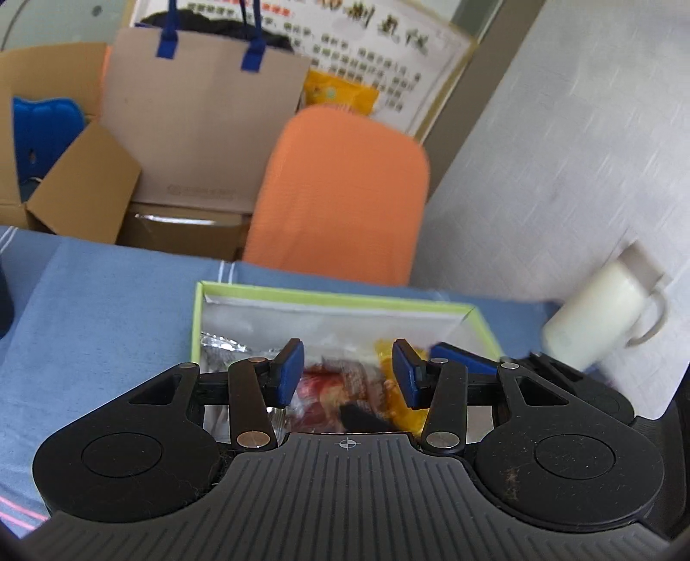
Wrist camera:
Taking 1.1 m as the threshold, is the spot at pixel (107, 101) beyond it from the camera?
no
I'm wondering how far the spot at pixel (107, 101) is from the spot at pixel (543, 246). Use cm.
102.1
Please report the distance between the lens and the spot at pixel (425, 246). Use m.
1.121
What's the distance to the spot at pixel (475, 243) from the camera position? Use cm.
90.3
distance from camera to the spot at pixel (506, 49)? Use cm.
75.3
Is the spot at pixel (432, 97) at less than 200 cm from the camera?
yes
